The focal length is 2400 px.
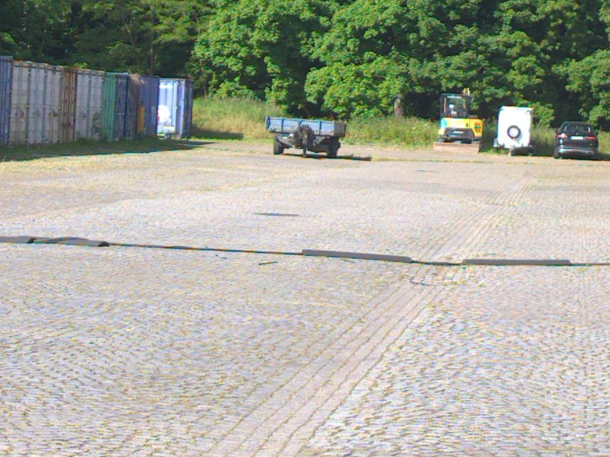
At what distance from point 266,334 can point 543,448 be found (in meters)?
5.45

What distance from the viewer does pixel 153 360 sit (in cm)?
1445

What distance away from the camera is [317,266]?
80.5ft

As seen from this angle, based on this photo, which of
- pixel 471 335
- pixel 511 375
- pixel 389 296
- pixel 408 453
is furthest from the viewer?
pixel 389 296

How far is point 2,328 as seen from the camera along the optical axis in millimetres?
15752

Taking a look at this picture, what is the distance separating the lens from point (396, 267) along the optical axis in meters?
25.5

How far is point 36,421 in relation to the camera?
37.0ft

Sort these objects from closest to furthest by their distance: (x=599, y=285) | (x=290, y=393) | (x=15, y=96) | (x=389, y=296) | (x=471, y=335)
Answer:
(x=290, y=393)
(x=471, y=335)
(x=389, y=296)
(x=599, y=285)
(x=15, y=96)

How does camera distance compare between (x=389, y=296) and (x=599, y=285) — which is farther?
(x=599, y=285)

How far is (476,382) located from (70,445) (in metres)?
4.07

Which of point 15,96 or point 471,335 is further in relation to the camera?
point 15,96

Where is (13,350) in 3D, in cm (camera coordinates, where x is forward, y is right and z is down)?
(1432, -174, 73)

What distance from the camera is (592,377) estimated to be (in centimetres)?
1487

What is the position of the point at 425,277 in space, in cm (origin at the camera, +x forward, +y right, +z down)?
(2480, 124, 50)

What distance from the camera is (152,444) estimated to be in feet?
35.8

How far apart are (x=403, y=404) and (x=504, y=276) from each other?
12.1 m

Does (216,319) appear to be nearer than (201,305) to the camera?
Yes

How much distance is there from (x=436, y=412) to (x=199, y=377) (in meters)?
1.68

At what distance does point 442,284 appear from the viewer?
24.4 meters

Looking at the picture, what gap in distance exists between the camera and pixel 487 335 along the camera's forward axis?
1747cm

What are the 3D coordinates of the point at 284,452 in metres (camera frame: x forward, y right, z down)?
(11.13, -0.10, 1.03)

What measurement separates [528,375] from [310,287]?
6842 millimetres

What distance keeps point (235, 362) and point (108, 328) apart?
5.89ft
